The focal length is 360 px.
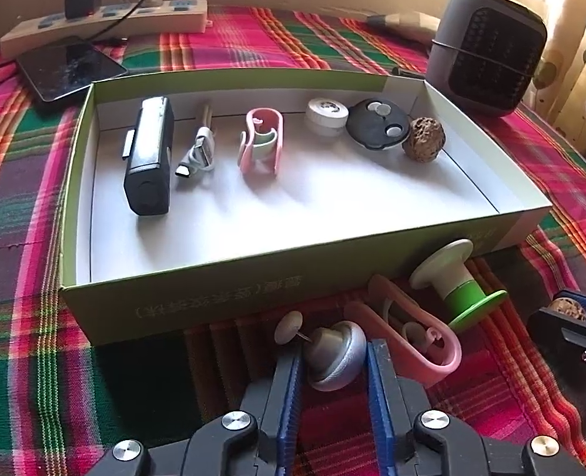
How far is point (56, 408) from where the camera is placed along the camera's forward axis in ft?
0.320

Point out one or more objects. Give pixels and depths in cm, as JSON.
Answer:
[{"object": "white disc", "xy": [325, 114], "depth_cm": 21.4}, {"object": "phone", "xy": [70, 70], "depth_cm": 23.8}, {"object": "USB plug", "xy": [197, 153], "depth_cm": 17.1}, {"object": "pink clip", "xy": [263, 140], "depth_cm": 19.6}, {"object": "green-and-cream spool", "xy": [455, 283], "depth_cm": 13.8}, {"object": "black fob", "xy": [374, 132], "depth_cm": 22.3}]

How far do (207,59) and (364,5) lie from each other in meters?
0.391

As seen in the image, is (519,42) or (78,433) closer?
(78,433)

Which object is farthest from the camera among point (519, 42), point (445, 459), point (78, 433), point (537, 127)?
point (537, 127)

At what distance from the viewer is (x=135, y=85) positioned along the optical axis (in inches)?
7.37

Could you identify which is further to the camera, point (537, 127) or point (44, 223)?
point (537, 127)

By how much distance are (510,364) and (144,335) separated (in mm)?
158

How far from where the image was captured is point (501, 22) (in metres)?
0.253

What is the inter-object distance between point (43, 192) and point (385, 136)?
0.677ft

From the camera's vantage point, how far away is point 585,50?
1.831 feet

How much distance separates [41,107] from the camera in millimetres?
212

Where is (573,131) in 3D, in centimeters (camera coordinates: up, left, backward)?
(30.0, -73.5, -72.1)

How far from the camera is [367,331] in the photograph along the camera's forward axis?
5.12 inches

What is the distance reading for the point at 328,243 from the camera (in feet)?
0.390

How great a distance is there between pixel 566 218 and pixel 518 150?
0.096 metres

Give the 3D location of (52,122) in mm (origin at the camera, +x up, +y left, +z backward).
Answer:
(81, 169, -202)

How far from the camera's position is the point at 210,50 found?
30.5cm
